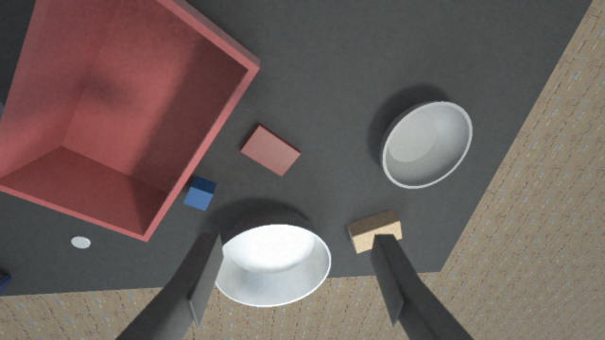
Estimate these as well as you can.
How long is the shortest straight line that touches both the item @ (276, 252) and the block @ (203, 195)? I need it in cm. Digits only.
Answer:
4
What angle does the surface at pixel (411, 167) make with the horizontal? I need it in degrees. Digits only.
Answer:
43
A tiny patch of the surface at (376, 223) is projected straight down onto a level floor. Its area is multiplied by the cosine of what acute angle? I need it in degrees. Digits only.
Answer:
89
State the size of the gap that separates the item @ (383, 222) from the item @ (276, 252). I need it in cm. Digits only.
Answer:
4
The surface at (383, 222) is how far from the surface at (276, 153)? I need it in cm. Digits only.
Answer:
18
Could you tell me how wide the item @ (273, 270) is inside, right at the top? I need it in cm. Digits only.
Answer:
14
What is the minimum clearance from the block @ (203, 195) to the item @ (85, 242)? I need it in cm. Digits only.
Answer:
14
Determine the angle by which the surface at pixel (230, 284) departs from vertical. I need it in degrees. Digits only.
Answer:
12
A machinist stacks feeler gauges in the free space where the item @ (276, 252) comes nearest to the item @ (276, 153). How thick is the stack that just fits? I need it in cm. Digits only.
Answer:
4
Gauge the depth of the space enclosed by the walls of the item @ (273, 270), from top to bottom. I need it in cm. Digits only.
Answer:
4
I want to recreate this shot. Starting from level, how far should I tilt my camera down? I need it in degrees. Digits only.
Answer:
60
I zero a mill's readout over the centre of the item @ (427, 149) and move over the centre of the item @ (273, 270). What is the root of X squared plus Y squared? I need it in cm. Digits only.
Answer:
23
